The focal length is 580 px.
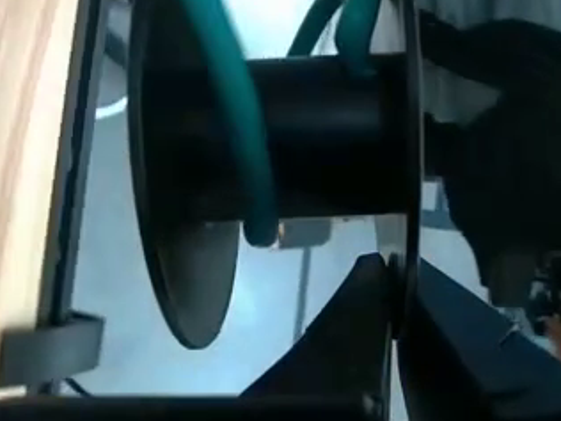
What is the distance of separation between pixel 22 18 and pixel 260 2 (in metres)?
0.40

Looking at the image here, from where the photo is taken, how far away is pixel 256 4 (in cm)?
62.7

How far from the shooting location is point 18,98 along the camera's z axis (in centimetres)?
26.8

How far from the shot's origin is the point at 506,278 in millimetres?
682

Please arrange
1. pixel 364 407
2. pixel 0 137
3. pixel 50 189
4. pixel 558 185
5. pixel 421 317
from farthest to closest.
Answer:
pixel 558 185
pixel 50 189
pixel 0 137
pixel 421 317
pixel 364 407

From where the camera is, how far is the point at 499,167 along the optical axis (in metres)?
0.67

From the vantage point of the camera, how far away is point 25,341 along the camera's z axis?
0.930 ft

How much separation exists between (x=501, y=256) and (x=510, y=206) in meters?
0.06

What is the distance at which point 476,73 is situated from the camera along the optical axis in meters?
0.65

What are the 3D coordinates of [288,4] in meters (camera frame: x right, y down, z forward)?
(0.010, -0.237, 0.650)

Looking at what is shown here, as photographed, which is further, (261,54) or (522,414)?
(261,54)

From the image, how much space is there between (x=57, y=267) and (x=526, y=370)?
0.908 ft

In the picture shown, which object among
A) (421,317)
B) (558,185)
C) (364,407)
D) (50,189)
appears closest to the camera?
(364,407)

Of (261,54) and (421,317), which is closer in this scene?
(421,317)

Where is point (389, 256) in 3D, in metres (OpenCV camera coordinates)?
(0.019, 0.008, 0.099)

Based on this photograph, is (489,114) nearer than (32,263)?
No

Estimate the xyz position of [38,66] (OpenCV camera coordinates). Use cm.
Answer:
(-11.3, -6.8, 27.5)

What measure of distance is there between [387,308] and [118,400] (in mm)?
50

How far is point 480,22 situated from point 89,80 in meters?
0.52

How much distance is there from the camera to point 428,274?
8.9 centimetres

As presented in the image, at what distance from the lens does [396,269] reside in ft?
0.30

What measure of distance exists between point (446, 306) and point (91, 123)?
0.27m

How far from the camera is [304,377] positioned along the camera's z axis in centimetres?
6.1
